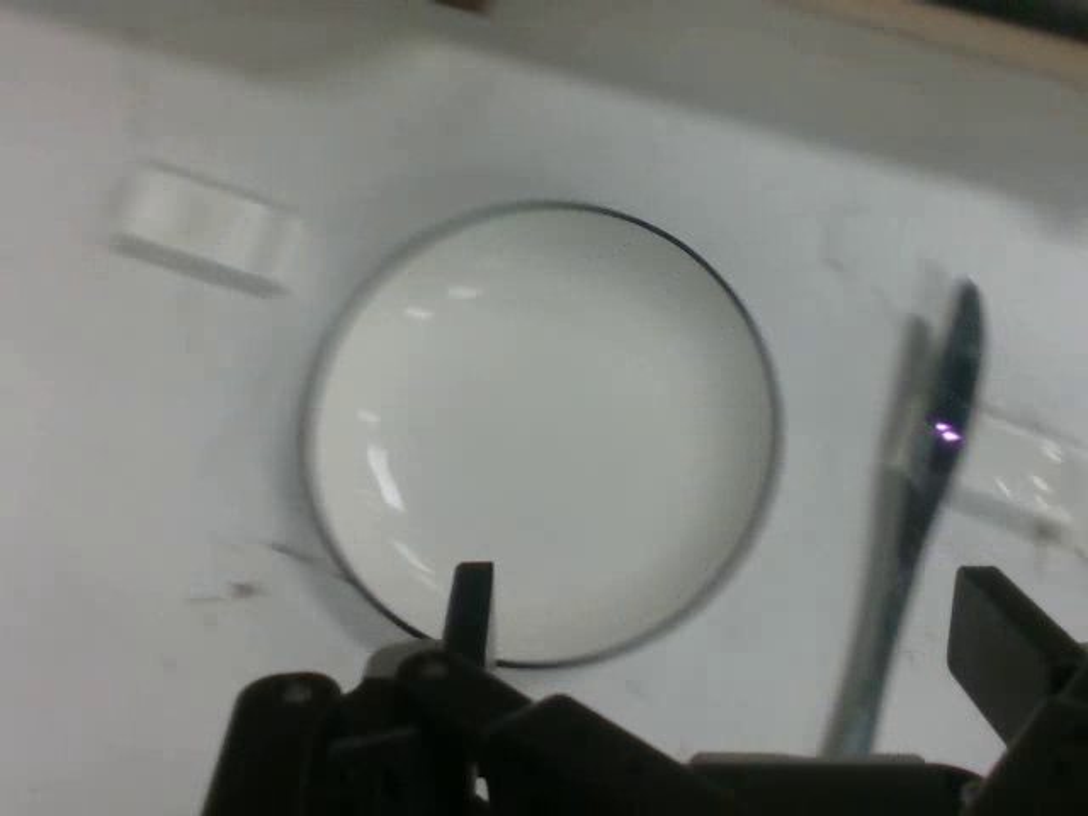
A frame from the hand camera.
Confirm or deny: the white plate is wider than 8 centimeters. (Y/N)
Y.
